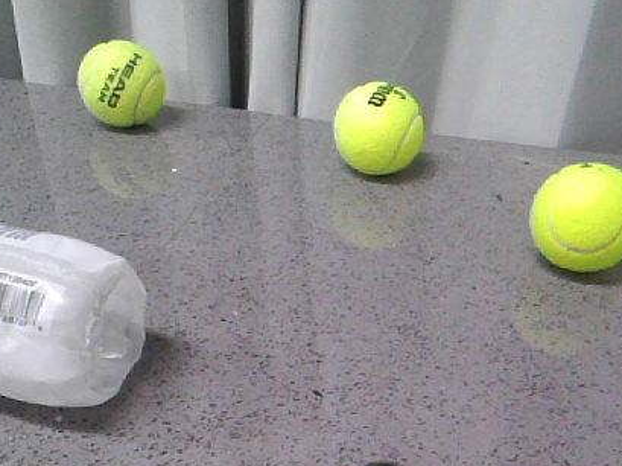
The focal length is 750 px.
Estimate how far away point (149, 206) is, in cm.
51.5
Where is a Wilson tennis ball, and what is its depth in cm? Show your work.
Position in the image: (589, 207)
Edges: (587, 163), (587, 271)
Apparent size = 271 - 163 = 108 px
True size ~ 6.5 cm
Distance = focal length * true size / apparent size = 750 * 6.5 / 108 = 45.1 cm
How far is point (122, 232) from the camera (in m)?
0.483
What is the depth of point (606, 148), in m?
0.670
